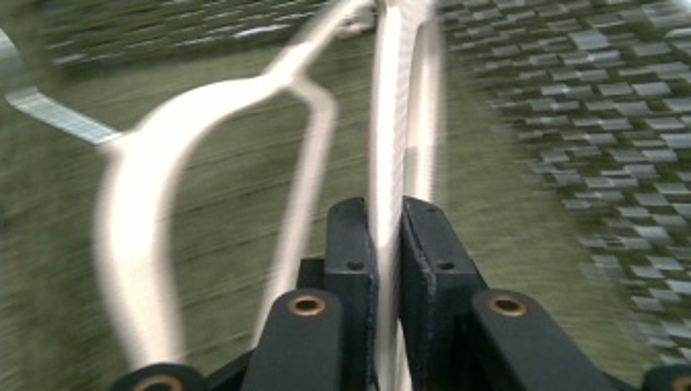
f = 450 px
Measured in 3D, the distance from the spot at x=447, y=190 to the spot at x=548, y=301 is three inches.
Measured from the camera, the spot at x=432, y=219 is four inches away.
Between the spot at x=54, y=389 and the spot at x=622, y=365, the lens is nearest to the spot at x=54, y=389.
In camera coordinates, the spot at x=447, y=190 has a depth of ten inches.
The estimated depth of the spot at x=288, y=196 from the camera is ten inches.
